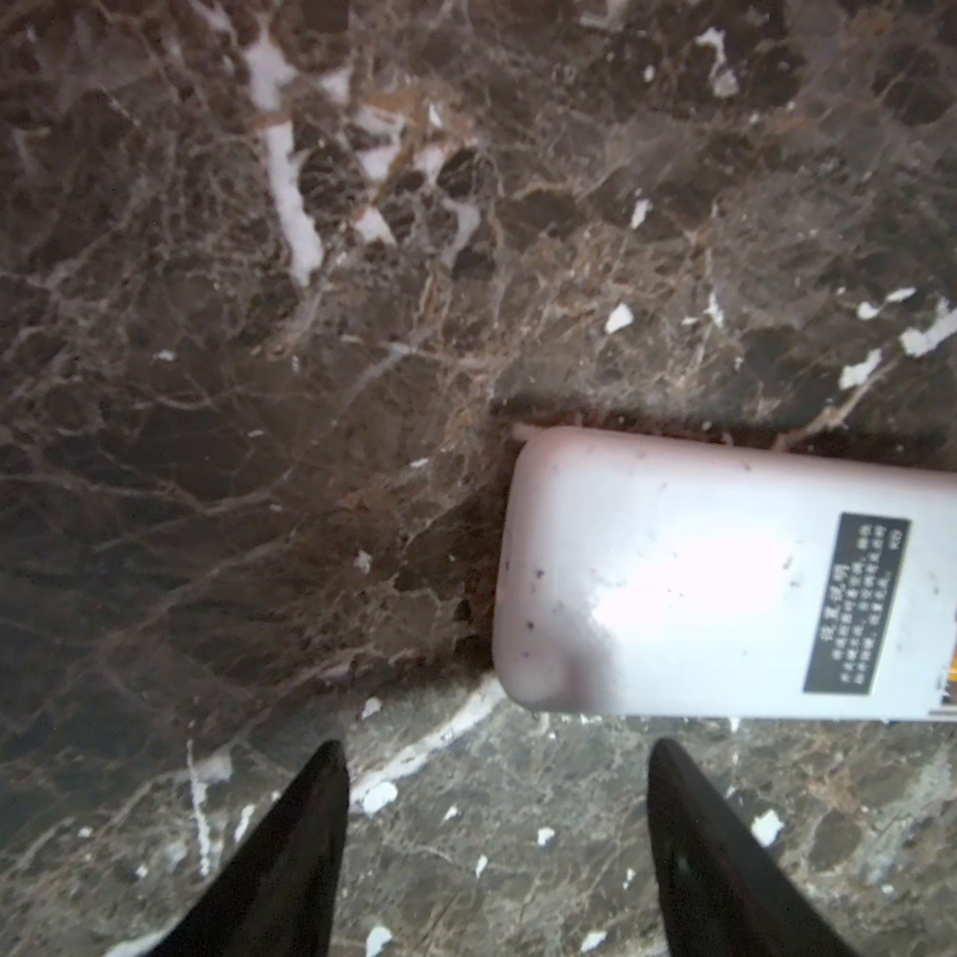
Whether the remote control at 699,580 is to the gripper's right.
Yes.
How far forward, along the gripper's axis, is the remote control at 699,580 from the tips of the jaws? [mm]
~23 millimetres.
